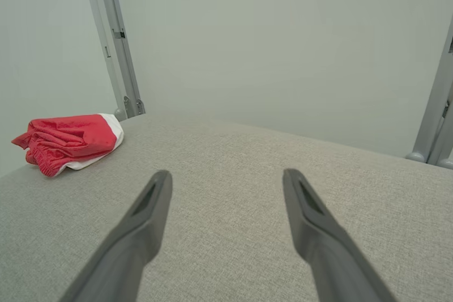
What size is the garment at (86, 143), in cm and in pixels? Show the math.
Real size ≈ 15.6 cm
Endpoints: (25, 149), (121, 141)
Size in pixels = sqrt((121 - 25)^2 + (149 - 141)^2) = 96 px
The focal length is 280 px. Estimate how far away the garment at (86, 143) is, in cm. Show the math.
Distance from the camera = focal length * real size / size in pixels = 280 * 15.6 / 96 = 45.5 cm
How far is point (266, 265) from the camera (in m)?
0.258
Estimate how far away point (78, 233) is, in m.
0.324
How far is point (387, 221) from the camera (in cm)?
28.9
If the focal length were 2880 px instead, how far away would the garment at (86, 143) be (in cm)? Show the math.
Distance from the camera = focal length * real size / size in pixels = 2880 * 15.6 / 96 = 468.0 cm
